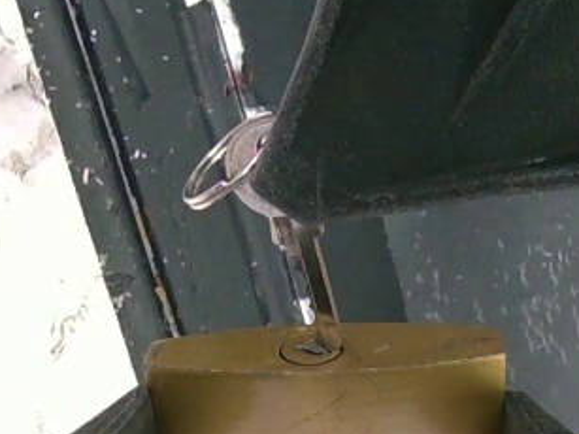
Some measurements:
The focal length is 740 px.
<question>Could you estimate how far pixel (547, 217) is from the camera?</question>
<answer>46.7 cm</answer>
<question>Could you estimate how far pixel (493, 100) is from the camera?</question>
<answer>9.6 cm</answer>
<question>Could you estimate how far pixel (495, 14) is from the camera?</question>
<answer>9.0 cm</answer>
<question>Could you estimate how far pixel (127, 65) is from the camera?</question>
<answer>34.9 cm</answer>
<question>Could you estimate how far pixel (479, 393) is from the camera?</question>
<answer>12.9 cm</answer>
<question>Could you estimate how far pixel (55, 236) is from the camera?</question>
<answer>32.6 cm</answer>
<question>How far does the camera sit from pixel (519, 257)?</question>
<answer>45.4 cm</answer>
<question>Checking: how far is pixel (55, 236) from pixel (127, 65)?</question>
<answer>8.4 cm</answer>
